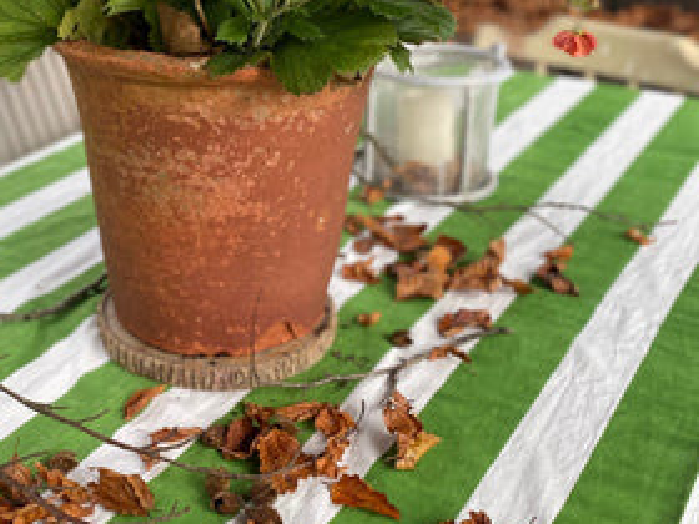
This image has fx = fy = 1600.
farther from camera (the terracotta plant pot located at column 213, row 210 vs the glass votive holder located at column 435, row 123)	the glass votive holder
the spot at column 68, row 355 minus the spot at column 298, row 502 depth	156 millimetres
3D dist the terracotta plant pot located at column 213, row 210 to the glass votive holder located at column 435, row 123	364 millimetres
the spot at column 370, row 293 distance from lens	1131 millimetres
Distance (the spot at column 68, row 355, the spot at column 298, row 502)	218 millimetres
